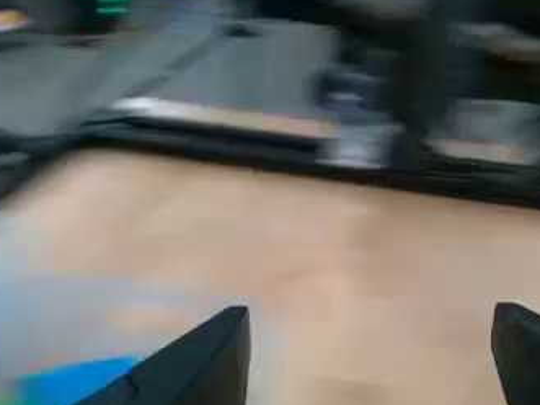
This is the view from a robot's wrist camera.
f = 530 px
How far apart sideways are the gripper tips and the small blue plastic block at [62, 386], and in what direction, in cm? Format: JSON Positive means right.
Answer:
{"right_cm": -12.7}
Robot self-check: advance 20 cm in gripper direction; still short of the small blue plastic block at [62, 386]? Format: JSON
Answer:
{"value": false}
